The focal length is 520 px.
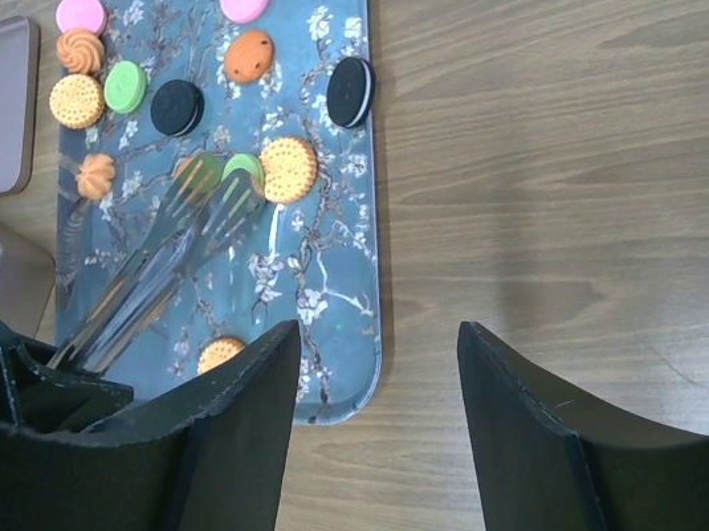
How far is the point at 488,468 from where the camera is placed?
0.103 meters

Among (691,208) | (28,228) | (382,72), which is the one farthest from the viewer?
(28,228)

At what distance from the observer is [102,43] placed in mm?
491

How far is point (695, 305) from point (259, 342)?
0.254 m

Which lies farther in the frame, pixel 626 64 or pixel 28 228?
pixel 28 228

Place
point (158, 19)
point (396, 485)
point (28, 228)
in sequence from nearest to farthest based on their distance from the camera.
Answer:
point (396, 485) → point (158, 19) → point (28, 228)

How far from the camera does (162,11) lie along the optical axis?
0.462 m

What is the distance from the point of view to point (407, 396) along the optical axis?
0.337 metres

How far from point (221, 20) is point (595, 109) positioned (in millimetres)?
302

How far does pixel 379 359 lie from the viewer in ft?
1.088

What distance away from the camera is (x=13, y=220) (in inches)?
20.88

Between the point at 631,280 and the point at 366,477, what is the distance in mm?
209

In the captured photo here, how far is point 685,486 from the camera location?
0.041m

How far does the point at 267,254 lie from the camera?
1.273 ft

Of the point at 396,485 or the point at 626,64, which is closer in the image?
the point at 626,64

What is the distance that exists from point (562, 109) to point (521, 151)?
0.035m

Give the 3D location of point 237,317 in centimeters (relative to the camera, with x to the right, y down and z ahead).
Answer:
(-8.7, 3.9, 39.4)

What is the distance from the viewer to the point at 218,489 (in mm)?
77

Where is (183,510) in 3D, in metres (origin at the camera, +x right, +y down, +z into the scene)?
(-0.021, 0.030, 0.064)

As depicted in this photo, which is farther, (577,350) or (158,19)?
(158,19)

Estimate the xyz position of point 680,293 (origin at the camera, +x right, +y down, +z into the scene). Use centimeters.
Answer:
(18.0, 1.5, 27.6)

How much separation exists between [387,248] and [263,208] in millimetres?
104

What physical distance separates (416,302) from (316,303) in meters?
0.073
